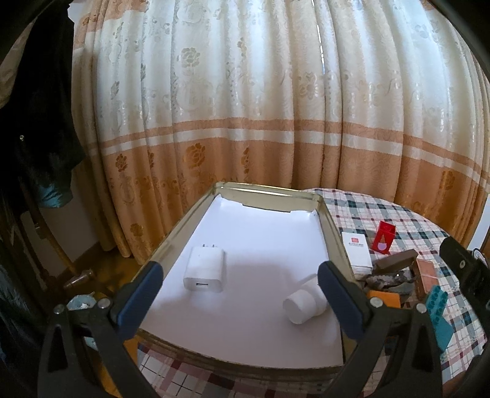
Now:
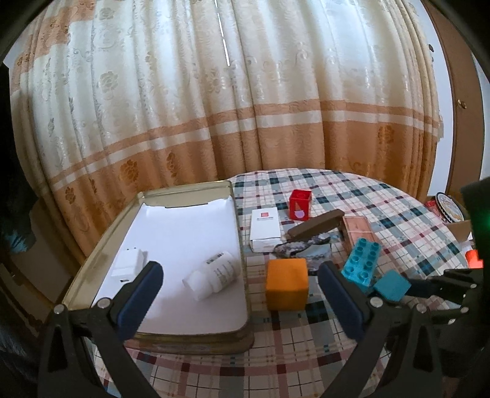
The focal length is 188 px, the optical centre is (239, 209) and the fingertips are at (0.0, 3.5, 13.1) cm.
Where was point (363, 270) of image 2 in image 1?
[435, 314]
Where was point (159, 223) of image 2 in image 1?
[236, 220]
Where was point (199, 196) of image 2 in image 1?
[281, 201]
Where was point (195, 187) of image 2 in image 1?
[278, 191]
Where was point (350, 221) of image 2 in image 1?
[422, 264]
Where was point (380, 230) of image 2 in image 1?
[440, 277]
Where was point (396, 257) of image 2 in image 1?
[449, 304]
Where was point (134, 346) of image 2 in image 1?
[210, 368]
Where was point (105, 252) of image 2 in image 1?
[173, 243]
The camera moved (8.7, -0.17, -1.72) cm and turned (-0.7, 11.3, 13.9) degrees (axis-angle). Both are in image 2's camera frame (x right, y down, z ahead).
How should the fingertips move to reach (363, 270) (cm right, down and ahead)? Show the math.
In image 1: (435, 314)
Lens distortion: too large to triangulate
Depth by eye ~ 14.3 cm
Right of the camera ~ 11.7 cm
Down from the camera ~ 5.8 cm
Offset = (right, down, depth) - fingertips = (11.7, 5.8, 14.3) - (0.0, 3.5, 13.1) = (11.7, 2.3, 1.2) cm
Between the fingers? no
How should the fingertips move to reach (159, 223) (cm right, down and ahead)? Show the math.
In image 1: (236, 220)
Lens distortion: too large to triangulate
Depth by eye ~ 31.9 cm
Right of the camera ~ -14.6 cm
Down from the camera ~ 2.6 cm
Offset = (right, down, depth) - fingertips = (-14.6, 2.6, 31.9) - (0.0, 3.5, 13.1) = (-14.6, -0.9, 18.8) cm
Between the fingers? no
